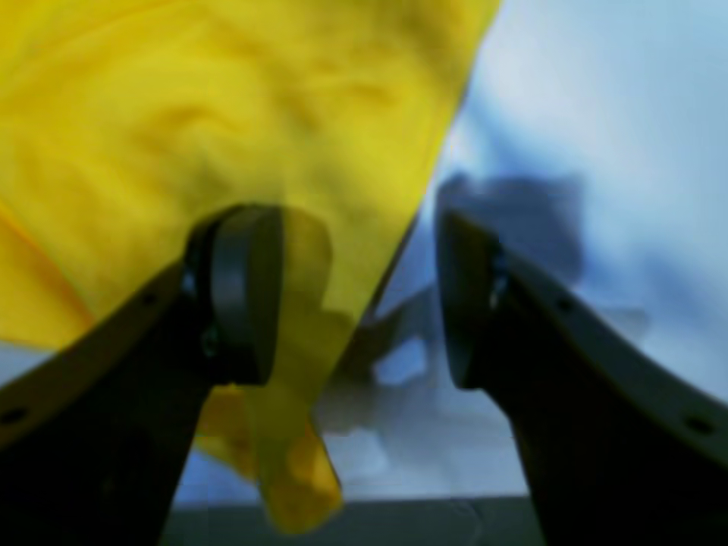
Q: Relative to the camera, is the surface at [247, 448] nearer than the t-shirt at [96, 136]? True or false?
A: False.
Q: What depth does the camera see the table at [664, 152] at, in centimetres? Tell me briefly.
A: Measured from the camera, the table at [664, 152] is 10.7cm away.
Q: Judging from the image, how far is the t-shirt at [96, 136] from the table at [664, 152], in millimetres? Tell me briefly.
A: The distance from the t-shirt at [96, 136] to the table at [664, 152] is 148mm.
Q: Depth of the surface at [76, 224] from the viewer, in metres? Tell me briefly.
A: From the viewpoint of this photo, the surface at [76, 224] is 0.118m away.
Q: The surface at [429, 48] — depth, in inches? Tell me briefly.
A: Relative to the camera, the surface at [429, 48] sits at a depth of 4.1in.
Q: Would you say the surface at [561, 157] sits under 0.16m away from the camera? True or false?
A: True.
